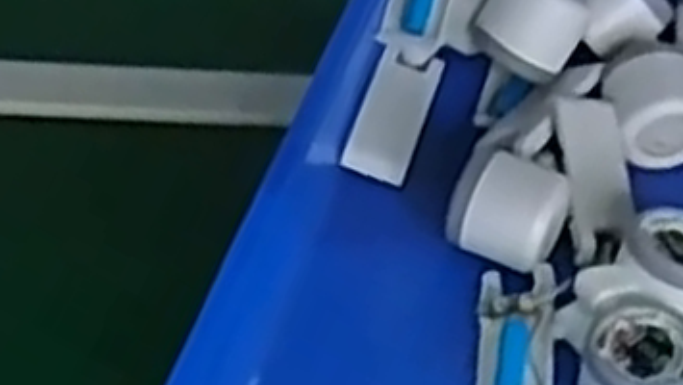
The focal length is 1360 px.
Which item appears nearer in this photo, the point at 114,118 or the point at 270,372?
the point at 270,372

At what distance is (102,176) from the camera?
0.82m

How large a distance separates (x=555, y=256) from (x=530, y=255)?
33 mm

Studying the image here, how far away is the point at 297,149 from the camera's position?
0.71 meters

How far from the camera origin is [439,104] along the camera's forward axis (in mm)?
831

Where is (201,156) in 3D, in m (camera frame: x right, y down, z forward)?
(-0.086, -0.022, 0.830)

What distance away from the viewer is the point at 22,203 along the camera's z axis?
81.2cm

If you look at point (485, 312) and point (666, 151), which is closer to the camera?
point (485, 312)

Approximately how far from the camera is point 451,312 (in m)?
0.73

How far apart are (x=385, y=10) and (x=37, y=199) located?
0.24m

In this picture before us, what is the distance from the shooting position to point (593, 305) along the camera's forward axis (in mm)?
681

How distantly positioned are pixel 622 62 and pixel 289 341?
26.8 centimetres

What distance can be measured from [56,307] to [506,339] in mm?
279

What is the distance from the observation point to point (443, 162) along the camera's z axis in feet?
2.64

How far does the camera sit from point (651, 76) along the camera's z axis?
31.65 inches

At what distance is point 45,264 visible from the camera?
2.661 feet

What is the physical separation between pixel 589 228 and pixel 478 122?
10.7 centimetres

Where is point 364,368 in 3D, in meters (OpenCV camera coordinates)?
(0.012, 0.092, 0.710)

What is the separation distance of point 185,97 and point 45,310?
0.16 meters

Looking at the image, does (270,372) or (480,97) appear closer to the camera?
(270,372)

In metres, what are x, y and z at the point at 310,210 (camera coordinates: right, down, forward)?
(-0.017, 0.010, 0.771)
